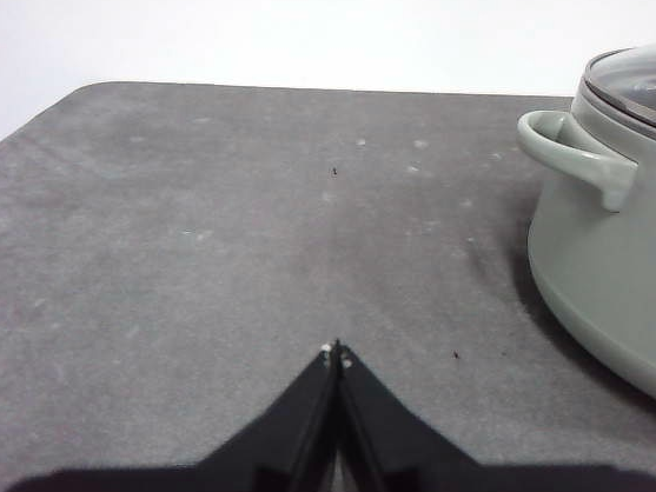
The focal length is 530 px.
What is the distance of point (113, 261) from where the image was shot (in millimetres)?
374

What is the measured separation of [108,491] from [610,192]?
0.806ft

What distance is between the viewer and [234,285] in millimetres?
355

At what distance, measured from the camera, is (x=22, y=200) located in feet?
1.46

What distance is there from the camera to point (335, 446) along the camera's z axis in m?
0.12

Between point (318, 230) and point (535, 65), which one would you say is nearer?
point (318, 230)

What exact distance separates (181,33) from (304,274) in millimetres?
487

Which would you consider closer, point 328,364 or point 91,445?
point 328,364

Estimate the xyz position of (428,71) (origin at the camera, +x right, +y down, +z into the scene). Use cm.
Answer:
(13.7, -24.0, 73.8)

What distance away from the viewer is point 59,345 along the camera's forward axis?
30.2cm

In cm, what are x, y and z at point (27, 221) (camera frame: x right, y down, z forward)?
(-23.0, -1.8, 41.6)

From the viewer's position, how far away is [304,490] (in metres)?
0.09

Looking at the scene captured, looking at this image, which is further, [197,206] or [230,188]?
[230,188]

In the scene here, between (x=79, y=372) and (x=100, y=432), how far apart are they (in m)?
0.05

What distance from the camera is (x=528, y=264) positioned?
38.4 centimetres

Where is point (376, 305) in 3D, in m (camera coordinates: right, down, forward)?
(0.031, 0.038, 0.340)

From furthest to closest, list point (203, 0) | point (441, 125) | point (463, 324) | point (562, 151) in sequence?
point (203, 0) > point (441, 125) > point (463, 324) > point (562, 151)

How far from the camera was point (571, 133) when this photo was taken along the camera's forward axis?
0.28m

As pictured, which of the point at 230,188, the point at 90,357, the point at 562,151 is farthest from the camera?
the point at 230,188

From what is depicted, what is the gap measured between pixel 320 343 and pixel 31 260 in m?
0.21

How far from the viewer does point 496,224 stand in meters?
0.43

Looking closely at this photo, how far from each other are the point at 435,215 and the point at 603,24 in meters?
0.46

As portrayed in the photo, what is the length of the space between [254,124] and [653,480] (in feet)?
1.97
